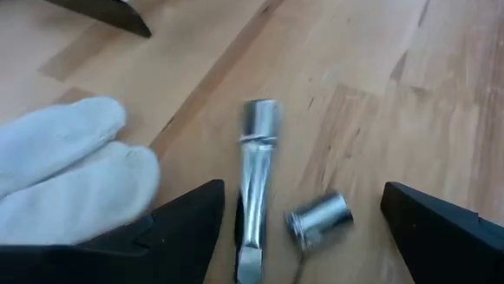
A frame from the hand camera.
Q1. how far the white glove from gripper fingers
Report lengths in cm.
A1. around 8.8 cm

